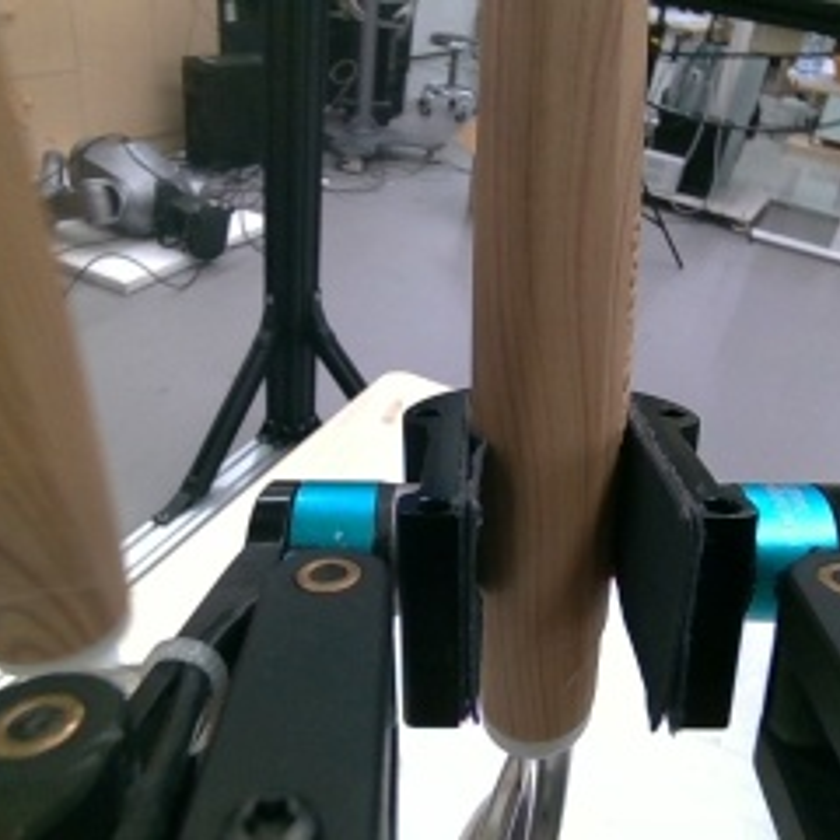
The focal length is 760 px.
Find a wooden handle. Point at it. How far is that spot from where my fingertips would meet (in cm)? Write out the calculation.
Where the fingertips would meet: at (534, 469), depth ≈ 11.4 cm
Wooden handle: at (565, 43), depth ≈ 7.9 cm
Ahead = object depth - fingertip depth = 7.9 - 11.4 = -3.5 cm
Right of the fingertips ≈ 0.0 cm
Down from the fingertips ≈ -4.7 cm
Total distance = sqrt(ahead^2 + right^2 + down^2) = sqrt((-3.5)^2 + 0.0^2 + (-4.7)^2) = 5.9 cm
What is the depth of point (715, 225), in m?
3.434
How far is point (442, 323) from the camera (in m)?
2.262
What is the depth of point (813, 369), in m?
2.345
